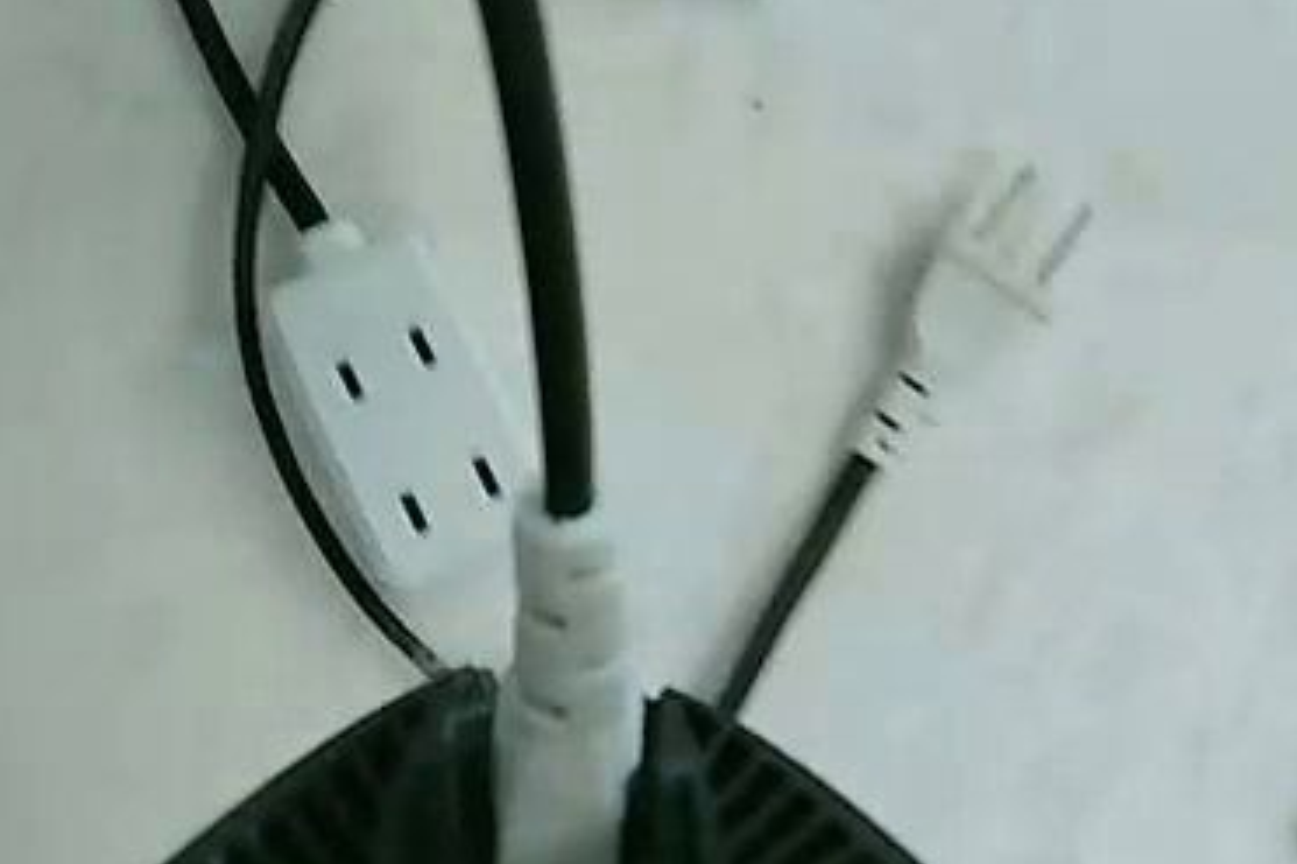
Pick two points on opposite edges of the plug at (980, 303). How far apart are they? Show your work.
True span ≈ 5.2 cm
Edges: (904, 456), (1042, 180)
Apparent span = sqrt((1042 - 904)^2 + (456 - 180)^2) = 309 px
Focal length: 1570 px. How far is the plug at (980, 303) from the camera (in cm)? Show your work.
Depth = focal length * true span / apparent span = 1570 * 5.2 / 309 = 26.4 cm
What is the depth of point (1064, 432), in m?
0.265
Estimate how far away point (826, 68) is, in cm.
26.5
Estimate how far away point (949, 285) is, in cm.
26.0
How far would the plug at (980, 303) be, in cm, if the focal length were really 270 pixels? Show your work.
Depth = focal length * true span / apparent span = 270 * 5.2 / 309 = 4.5 cm
